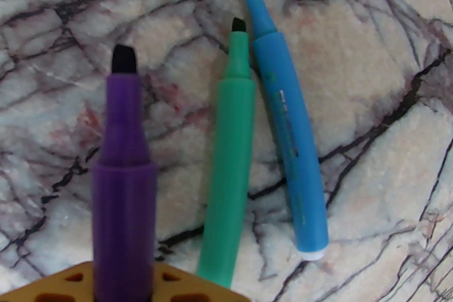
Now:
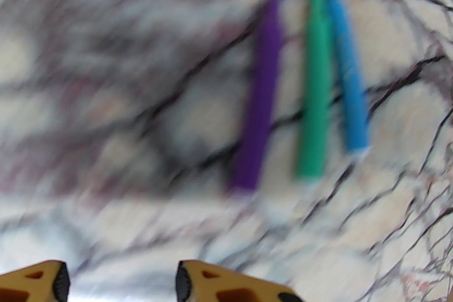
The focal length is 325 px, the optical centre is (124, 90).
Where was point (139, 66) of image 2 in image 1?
out of view
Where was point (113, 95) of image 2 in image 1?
out of view
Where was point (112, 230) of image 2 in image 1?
out of view
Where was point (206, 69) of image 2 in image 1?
[71, 188]
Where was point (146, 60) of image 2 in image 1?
[0, 186]
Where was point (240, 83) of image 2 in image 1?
hidden
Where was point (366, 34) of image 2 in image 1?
[328, 67]
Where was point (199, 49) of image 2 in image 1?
[60, 163]
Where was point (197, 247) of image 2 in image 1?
out of view
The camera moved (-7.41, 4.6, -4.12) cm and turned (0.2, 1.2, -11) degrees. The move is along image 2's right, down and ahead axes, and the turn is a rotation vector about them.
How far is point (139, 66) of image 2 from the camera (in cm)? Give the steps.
Same point in image 1: out of view, so can't triangulate
Depth by eye ≈ 16.7 cm
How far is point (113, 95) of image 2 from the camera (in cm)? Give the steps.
Same point in image 1: out of view, so can't triangulate
Depth by eye ≈ 16.5 cm
